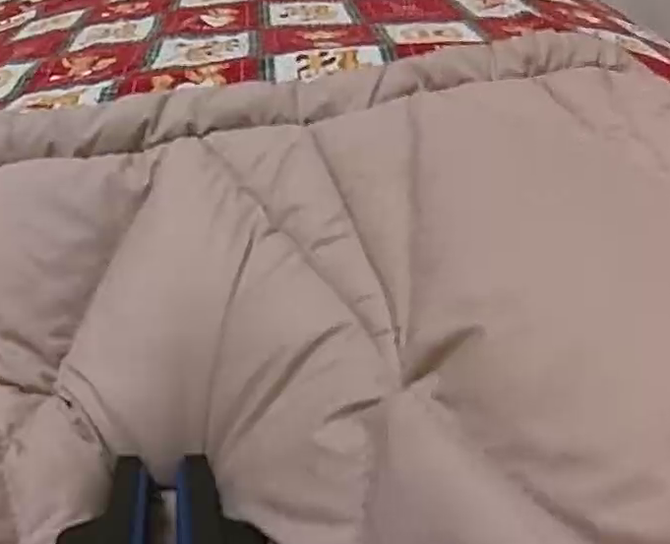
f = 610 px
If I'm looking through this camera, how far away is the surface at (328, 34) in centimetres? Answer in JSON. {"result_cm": 44.1}
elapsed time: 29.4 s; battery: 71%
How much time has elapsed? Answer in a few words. 29.4 s
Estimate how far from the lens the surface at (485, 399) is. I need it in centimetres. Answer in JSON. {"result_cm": 12.5}
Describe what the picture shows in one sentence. A puffy, beige quilted cover lies in front of a red and white patchwork-patterned fabric with teddy-bear-like figures, with the dark tips of your gripper at the bottom edge.
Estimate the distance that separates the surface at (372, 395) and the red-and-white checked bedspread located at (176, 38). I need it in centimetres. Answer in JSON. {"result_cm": 41.5}
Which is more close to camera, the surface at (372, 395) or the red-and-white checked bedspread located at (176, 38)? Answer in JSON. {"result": "surface at (372, 395)"}
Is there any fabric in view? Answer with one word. Yes
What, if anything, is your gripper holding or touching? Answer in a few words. Possibly touching the beige quilted fabric
